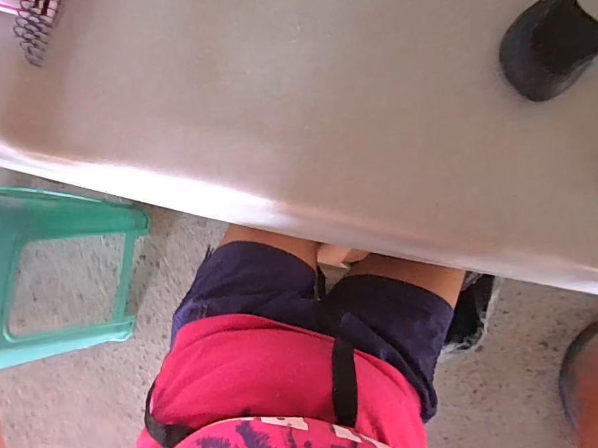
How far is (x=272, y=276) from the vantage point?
489 mm

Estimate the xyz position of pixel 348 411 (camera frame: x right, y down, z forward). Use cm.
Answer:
(4.3, 16.8, 36.5)

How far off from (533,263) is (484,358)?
35.24 inches

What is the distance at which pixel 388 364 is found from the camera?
0.459 m

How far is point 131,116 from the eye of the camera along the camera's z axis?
321mm

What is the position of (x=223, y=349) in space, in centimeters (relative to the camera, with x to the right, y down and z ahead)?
(-8.0, 13.2, 42.1)

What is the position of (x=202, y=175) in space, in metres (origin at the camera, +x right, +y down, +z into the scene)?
(-0.078, -0.038, 0.326)

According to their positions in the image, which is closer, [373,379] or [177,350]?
[373,379]

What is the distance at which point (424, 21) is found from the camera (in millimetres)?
350

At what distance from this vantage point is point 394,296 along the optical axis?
1.649 feet

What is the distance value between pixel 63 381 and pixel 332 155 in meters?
1.048

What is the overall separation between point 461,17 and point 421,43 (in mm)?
41

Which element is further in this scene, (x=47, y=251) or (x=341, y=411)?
(x=47, y=251)

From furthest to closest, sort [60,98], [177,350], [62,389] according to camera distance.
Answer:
[62,389] → [177,350] → [60,98]

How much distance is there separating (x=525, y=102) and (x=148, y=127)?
0.299 metres

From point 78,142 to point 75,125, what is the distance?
0.046 ft

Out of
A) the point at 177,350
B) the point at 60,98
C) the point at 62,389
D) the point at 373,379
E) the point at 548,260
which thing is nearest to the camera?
the point at 60,98

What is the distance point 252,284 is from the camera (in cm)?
47.9

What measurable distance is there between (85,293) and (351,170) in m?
0.972

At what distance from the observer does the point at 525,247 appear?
348mm

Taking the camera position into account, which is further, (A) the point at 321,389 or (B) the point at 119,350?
(B) the point at 119,350

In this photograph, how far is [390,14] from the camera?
0.350 meters

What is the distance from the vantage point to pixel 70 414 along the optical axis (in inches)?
40.51
